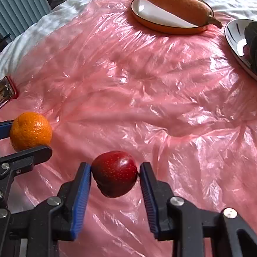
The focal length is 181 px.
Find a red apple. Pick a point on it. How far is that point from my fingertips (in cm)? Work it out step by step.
Where the fingertips would meet: pixel (116, 169), depth ≈ 12.9 cm
Red apple: pixel (115, 177), depth ≈ 10.8 cm
Forward = object depth - fingertip depth = 10.8 - 12.9 = -2.1 cm
Right of the fingertips ≈ -0.1 cm
Down from the fingertips ≈ -0.1 cm
Straight-line distance = √(forward² + right² + down²) = √((-2.1)² + (-0.1)² + (-0.1)²) = 2.1 cm
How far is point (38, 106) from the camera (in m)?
0.246
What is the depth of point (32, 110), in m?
0.244
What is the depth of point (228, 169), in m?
0.154
